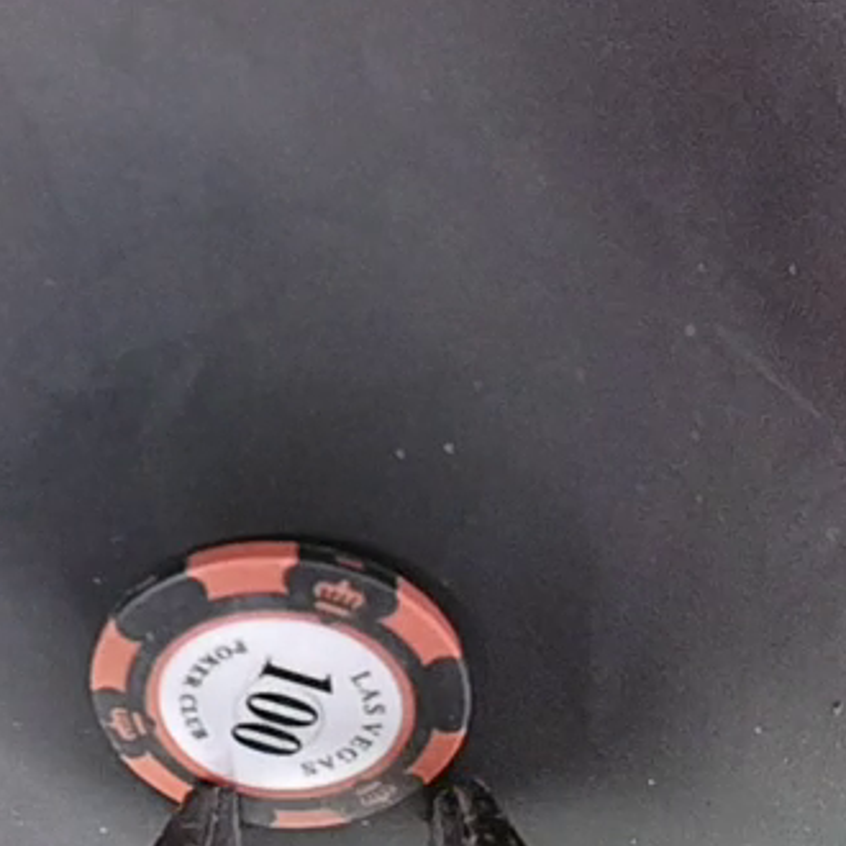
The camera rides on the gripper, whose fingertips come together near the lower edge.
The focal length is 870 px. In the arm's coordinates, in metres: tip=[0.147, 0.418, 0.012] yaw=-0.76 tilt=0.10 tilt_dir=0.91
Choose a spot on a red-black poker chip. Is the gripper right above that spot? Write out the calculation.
Red-black poker chip: at (283, 670)
Going straight down, the gripper lands at: (337, 818)
Gap right in the image ≈ -0.004 m
Gap up in the image ≈ 0.025 m
Image right, in the arm's axes = (cos(yaw), sin(yaw)) = (cos(-0.76), sin(-0.76)) = (0.725, -0.689)
Image up, in the arm's axes = (-sin(yaw), cos(yaw)) = (0.689, 0.725)
Move = gap right × image right + gap up × image up = -0.004 × (0.725, -0.689) + 0.025 × (0.689, 0.725) = (0.014, 0.021) m
New position = tip + move = (0.147, 0.418) + (0.014, 0.021) = (0.161, 0.439) m
Length of the move = √(0.014² + 0.021²) = 0.025 m
Lined up (within 0.02 m)? 0.025 ≥ 0.02, so no
